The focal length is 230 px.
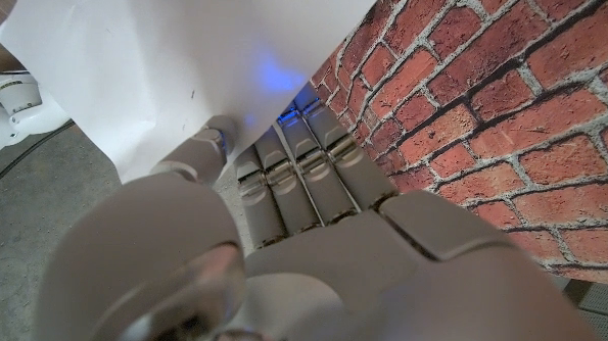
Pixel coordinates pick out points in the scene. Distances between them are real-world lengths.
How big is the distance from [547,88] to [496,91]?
0.062 meters

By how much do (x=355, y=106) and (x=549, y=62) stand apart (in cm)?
43.4

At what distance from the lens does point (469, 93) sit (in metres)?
0.446

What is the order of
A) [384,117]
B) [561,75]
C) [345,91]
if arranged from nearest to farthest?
[561,75], [384,117], [345,91]

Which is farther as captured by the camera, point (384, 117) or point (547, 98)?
point (384, 117)

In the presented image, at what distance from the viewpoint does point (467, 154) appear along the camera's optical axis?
0.498 meters

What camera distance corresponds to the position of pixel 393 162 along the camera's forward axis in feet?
2.244

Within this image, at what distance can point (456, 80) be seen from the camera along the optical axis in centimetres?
45.2

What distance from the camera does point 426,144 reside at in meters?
0.556

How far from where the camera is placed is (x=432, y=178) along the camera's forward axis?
1.915 feet

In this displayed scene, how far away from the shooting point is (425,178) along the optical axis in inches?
23.51

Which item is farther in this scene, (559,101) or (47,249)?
(47,249)

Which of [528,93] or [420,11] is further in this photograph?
[420,11]

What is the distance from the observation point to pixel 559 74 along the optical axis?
0.341 m

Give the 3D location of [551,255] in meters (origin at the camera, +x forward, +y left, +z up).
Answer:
(0.449, -0.466, -0.148)

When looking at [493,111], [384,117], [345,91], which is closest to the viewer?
[493,111]

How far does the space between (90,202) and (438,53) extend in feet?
3.430

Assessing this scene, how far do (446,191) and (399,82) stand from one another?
271 millimetres

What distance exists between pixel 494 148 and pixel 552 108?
102mm

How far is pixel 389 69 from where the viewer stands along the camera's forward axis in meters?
0.545

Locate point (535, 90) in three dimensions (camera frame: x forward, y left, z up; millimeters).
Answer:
(369, -357, 114)

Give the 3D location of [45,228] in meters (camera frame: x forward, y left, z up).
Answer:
(0.645, 0.773, -0.159)

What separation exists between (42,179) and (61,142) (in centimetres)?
11.7
